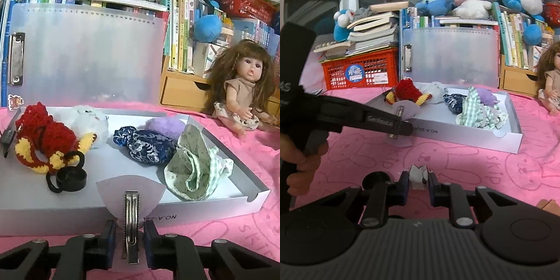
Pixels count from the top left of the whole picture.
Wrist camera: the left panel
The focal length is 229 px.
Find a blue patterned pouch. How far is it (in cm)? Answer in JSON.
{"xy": [147, 147], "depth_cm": 27.5}
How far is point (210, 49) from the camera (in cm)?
50.0
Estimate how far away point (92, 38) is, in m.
0.390
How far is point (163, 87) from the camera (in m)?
0.516
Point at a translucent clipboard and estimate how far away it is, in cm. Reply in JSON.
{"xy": [86, 57], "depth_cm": 40.6}
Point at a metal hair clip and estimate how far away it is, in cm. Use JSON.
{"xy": [131, 219], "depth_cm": 14.3}
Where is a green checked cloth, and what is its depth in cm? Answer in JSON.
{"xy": [196, 167], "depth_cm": 23.7}
